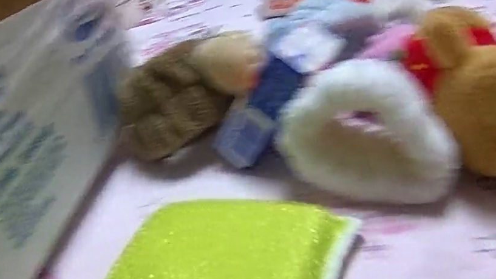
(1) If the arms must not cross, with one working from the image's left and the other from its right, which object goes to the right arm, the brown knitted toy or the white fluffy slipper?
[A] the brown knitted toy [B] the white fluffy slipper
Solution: B
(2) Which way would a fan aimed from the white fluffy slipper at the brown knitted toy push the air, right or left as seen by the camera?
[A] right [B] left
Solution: B
